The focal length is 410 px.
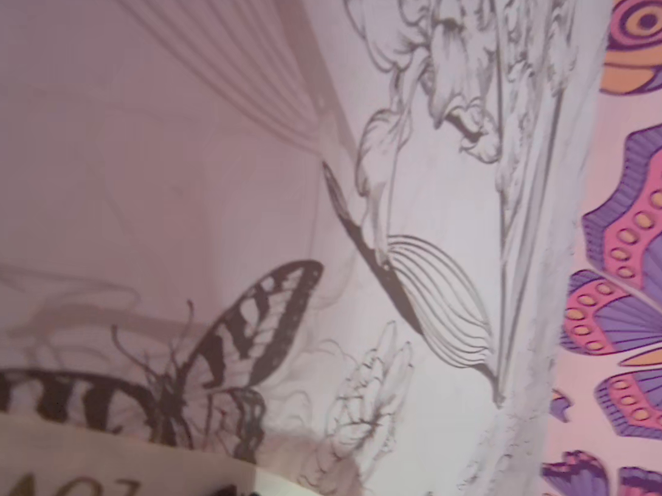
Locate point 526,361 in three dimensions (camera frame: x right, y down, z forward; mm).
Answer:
(131, 75, 318)

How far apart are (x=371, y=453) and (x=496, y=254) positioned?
0.11 metres

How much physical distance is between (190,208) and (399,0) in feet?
0.23

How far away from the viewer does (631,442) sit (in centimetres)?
48.0

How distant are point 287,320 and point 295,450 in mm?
38

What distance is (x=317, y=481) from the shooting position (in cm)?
12.2

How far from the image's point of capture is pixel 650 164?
339 millimetres

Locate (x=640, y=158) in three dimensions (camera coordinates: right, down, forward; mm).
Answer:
(202, -54, 339)

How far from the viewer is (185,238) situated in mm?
68

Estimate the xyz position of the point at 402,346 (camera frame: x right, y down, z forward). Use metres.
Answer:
(0.023, 0.032, 0.150)

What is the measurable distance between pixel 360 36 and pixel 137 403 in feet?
0.28

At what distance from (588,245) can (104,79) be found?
40.9 cm

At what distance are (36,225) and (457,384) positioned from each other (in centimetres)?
19.8

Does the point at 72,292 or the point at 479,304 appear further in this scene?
the point at 479,304

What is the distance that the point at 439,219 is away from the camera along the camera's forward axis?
0.15 meters

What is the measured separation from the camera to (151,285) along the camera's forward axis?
64 mm

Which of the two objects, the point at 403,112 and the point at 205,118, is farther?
the point at 403,112

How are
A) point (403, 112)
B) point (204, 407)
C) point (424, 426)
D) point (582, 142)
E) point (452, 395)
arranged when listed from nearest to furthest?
1. point (204, 407)
2. point (403, 112)
3. point (424, 426)
4. point (452, 395)
5. point (582, 142)

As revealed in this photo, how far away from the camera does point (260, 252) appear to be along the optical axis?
0.275 ft

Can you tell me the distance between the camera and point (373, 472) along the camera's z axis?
0.15m

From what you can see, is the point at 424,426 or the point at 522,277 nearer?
the point at 424,426

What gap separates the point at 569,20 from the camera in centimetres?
21.7

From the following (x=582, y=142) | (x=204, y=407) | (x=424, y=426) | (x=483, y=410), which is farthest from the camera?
(x=582, y=142)
